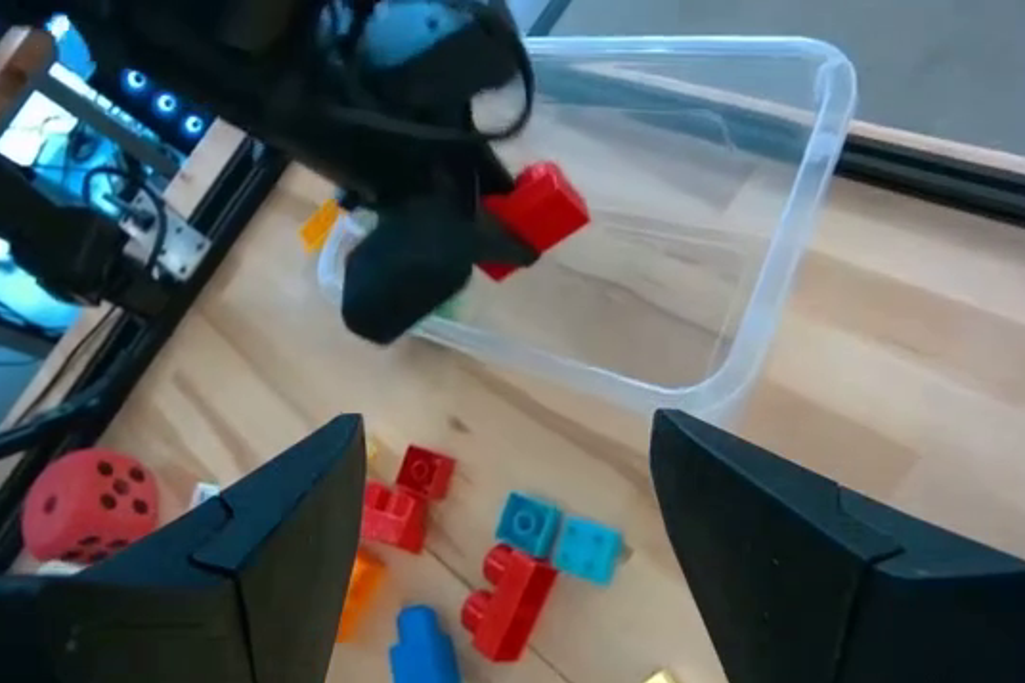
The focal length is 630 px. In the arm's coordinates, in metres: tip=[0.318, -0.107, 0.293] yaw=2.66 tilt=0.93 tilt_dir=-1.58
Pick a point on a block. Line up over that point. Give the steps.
Block: at (526, 528)
Going straight down, the gripper lands at: (761, 574)
Gap right in the image ≈ -0.129 m
Gap up in the image ≈ 0.031 m
Image right, in the arm's axes = (cos(yaw), sin(yaw)) = (cos(2.66), sin(2.66)) = (-0.886, 0.463)
Image up, in the arm's axes = (-sin(yaw), cos(yaw)) = (-0.463, -0.886)
Move = gap right × image right + gap up × image up = -0.129 × (-0.886, 0.463) + 0.031 × (-0.463, -0.886) = (0.100, -0.087) m
Target = tip + move = (0.318, -0.107) + (0.100, -0.087) = (0.418, -0.194) m
Length of the move = √(0.100² + (-0.087)²) = 0.133 m
Already lined up (within 0.02 m)? 0.133 ≥ 0.02, so no
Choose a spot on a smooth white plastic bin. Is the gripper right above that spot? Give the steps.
Smooth white plastic bin: at (687, 125)
Going straight down, the gripper lands at: (761, 574)
Gap right in the image ≈ 0.009 m, ignoring height (the point only appears left of the landing spot because of the viewpoint)
Gap up in the image ≈ 0.316 m
Image right, in the arm's axes = (cos(yaw), sin(yaw)) = (cos(2.66), sin(2.66)) = (-0.886, 0.463)
Image up, in the arm's axes = (-sin(yaw), cos(yaw)) = (-0.463, -0.886)
Move = gap right × image right + gap up × image up = 0.009 × (-0.886, 0.463) + 0.316 × (-0.463, -0.886) = (-0.154, -0.276) m
Target = tip + move = (0.318, -0.107) + (-0.154, -0.276) = (0.164, -0.383) m
Length of the move = √((-0.154)² + (-0.276)²) = 0.316 m
Lined up (within 0.02 m)? 0.316 ≥ 0.02, so no
